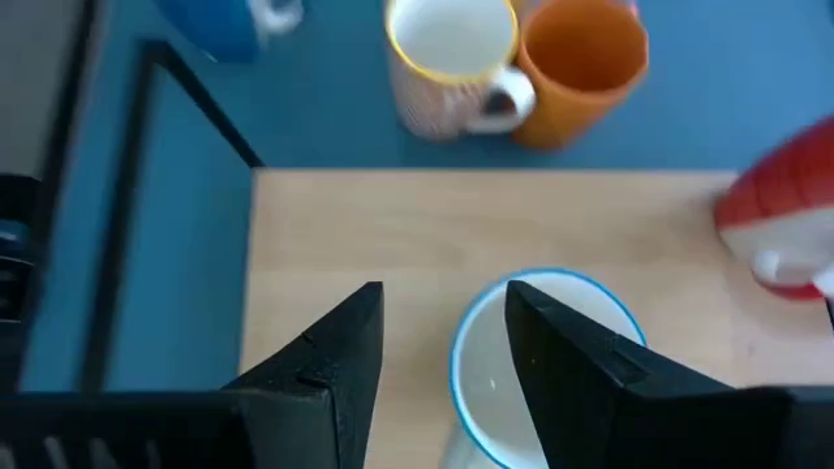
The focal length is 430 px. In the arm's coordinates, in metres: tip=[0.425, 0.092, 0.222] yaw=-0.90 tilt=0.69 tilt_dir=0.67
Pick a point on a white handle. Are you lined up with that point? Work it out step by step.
White handle: at (511, 84)
Where the gripper would land, going straight down: (432, 346)
Gap right in the image ≈ 0.052 m
Gap up in the image ≈ 0.158 m
Image right, in the arm's axes = (cos(yaw), sin(yaw)) = (cos(-0.90), sin(-0.90)) = (0.622, -0.783)
Image up, in the arm's axes = (-sin(yaw), cos(yaw)) = (0.783, 0.622)
Move = gap right × image right + gap up × image up = 0.052 × (0.622, -0.783) + 0.158 × (0.783, 0.622) = (0.156, 0.058) m
Goal = tip + move = (0.425, 0.092) + (0.156, 0.058) = (0.581, 0.150) m
Distance to move = √(0.156² + 0.058²) = 0.166 m
Lined up (within 0.02 m)? 0.166 ≥ 0.02, so no
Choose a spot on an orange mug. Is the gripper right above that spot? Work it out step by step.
Orange mug: at (583, 47)
Where the gripper would land, going straight down: (432, 346)
Gap right in the image ≈ 0.113 m
Gap up in the image ≈ 0.210 m
Image right, in the arm's axes = (cos(yaw), sin(yaw)) = (cos(-0.90), sin(-0.90)) = (0.622, -0.783)
Image up, in the arm's axes = (-sin(yaw), cos(yaw)) = (0.783, 0.622)
Move = gap right × image right + gap up × image up = 0.113 × (0.622, -0.783) + 0.210 × (0.783, 0.622) = (0.235, 0.042) m
Goal = tip + move = (0.425, 0.092) + (0.235, 0.042) = (0.660, 0.134) m
Distance to move = √(0.235² + 0.042²) = 0.239 m
Lined up (within 0.02 m)? 0.239 ≥ 0.02, so no
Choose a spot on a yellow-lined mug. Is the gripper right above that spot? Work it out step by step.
Yellow-lined mug: at (452, 37)
Where the gripper would land, going straight down: (432, 346)
Gap right in the image ≈ 0.015 m
Gap up in the image ≈ 0.192 m
Image right, in the arm's axes = (cos(yaw), sin(yaw)) = (cos(-0.90), sin(-0.90)) = (0.622, -0.783)
Image up, in the arm's axes = (-sin(yaw), cos(yaw)) = (0.783, 0.622)
Move = gap right × image right + gap up × image up = 0.015 × (0.622, -0.783) + 0.192 × (0.783, 0.622) = (0.160, 0.108) m
Goal = tip + move = (0.425, 0.092) + (0.160, 0.108) = (0.585, 0.200) m
Distance to move = √(0.160² + 0.108²) = 0.193 m
Lined up (within 0.02 m)? 0.193 ≥ 0.02, so no
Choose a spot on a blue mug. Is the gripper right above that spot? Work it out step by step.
Blue mug: at (230, 26)
Where the gripper would land, going straight down: (432, 346)
Gap right in the image ≈ -0.151 m
Gap up in the image ≈ 0.232 m
Image right, in the arm's axes = (cos(yaw), sin(yaw)) = (cos(-0.90), sin(-0.90)) = (0.622, -0.783)
Image up, in the arm's axes = (-sin(yaw), cos(yaw)) = (0.783, 0.622)
Move = gap right × image right + gap up × image up = -0.151 × (0.622, -0.783) + 0.232 × (0.783, 0.622) = (0.088, 0.263) m
Goal = tip + move = (0.425, 0.092) + (0.088, 0.263) = (0.513, 0.355) m
Distance to move = √(0.088² + 0.263²) = 0.277 m
Lined up (within 0.02 m)? 0.277 ≥ 0.02, so no
